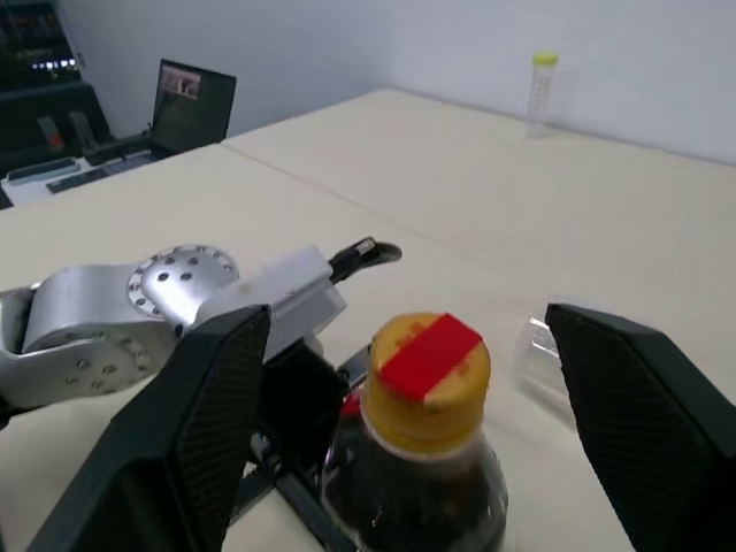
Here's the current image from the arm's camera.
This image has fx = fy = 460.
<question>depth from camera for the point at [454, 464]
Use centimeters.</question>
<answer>about 11.4 cm</answer>
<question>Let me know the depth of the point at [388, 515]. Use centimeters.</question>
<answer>about 11.7 cm</answer>
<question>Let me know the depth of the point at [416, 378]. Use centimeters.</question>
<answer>about 10.2 cm</answer>
